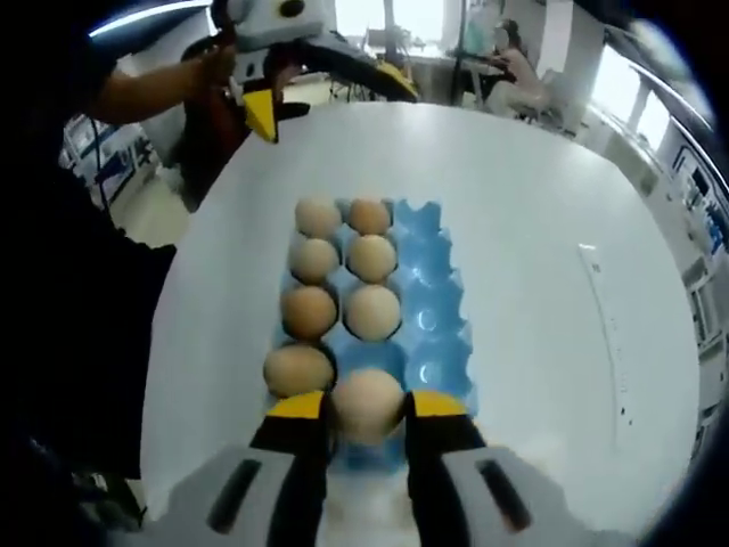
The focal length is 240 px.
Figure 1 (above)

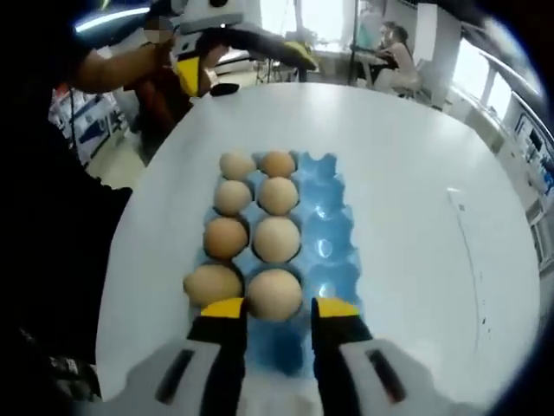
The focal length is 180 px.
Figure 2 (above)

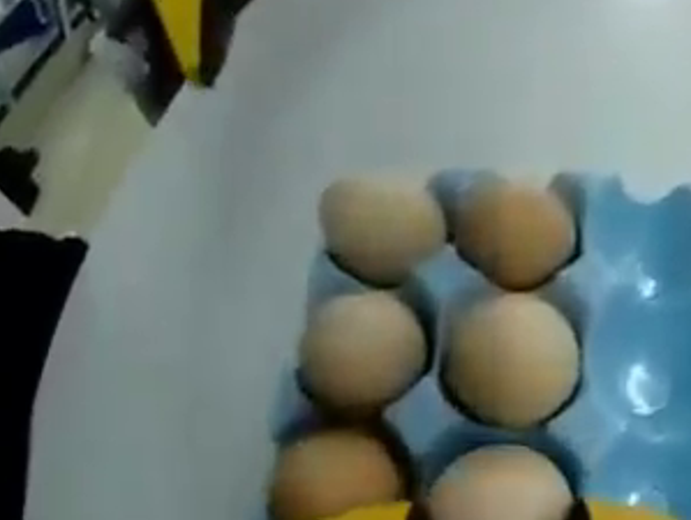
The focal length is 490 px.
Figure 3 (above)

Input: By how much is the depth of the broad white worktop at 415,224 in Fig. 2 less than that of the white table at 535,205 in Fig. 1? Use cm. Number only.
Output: 8.9
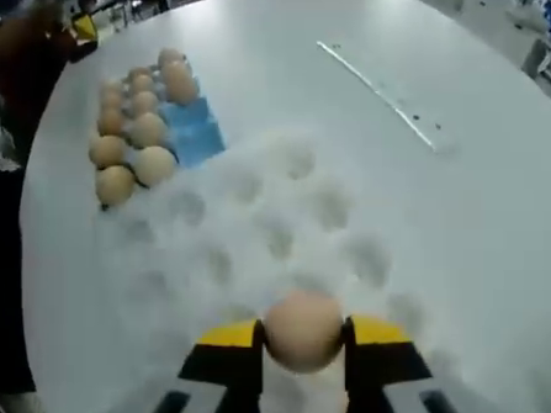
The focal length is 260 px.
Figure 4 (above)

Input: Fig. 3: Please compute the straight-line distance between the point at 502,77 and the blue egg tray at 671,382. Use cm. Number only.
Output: 19.3
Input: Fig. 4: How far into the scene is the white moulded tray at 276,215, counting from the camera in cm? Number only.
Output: 19.6
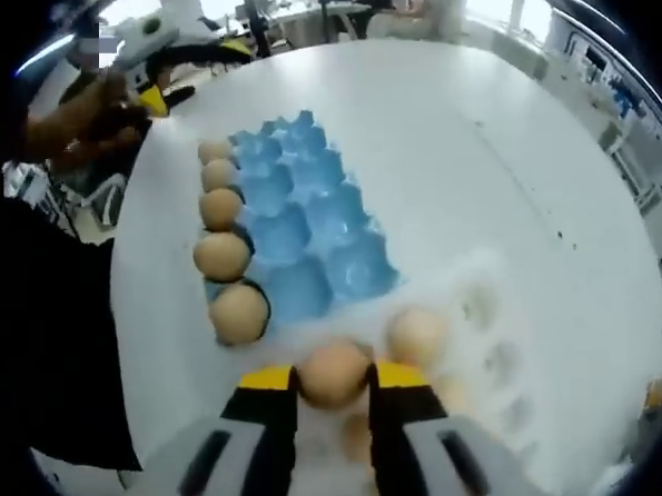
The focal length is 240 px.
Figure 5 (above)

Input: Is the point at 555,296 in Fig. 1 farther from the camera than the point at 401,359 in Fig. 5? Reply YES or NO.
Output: YES.
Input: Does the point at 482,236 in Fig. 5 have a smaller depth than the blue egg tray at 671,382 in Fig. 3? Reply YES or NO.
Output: NO.
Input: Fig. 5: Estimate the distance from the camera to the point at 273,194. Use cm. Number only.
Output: 20.3
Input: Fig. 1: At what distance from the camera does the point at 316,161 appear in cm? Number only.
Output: 33.0
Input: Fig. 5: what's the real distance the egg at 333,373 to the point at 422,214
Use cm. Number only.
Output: 16.5
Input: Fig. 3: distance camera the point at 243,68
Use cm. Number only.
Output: 34.7
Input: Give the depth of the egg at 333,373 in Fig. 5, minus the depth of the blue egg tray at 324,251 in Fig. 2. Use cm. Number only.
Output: -5.9
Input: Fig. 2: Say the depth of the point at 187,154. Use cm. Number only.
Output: 29.0
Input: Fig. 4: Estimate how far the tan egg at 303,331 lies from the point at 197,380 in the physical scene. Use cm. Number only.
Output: 4.9
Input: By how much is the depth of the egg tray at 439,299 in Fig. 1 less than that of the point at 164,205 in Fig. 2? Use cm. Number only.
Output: 4.1
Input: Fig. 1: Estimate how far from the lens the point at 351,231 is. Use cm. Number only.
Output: 21.0
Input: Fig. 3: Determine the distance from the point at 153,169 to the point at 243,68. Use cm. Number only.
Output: 10.2
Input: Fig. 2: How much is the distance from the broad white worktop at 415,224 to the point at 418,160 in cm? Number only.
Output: 15.5
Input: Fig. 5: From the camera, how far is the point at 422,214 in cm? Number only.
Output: 20.7
